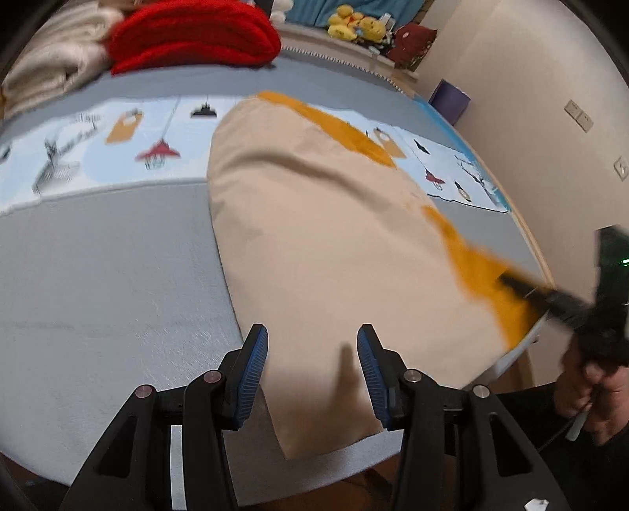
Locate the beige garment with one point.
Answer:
[315,244]

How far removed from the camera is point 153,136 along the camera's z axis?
0.981 ft

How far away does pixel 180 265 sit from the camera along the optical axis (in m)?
0.221

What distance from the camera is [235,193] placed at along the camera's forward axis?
21.0 cm

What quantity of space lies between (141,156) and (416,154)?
2.139 ft

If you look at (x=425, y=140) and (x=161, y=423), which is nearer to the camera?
(x=161, y=423)

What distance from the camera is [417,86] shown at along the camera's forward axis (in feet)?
3.706

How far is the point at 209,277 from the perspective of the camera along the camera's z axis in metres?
0.228

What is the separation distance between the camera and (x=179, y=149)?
29.9 cm

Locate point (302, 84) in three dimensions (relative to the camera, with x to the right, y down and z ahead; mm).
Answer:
(-33, -566, 598)

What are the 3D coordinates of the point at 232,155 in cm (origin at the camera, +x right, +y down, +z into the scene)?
(-8.5, -11.6, 22.3)

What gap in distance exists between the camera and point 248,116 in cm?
23.9

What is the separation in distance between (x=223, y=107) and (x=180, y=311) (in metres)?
0.432

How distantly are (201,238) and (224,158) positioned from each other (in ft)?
0.295

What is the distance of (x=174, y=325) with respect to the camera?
0.191 meters

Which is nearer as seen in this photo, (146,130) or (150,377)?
(150,377)

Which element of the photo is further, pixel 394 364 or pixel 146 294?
pixel 146 294

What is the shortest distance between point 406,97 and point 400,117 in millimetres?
463
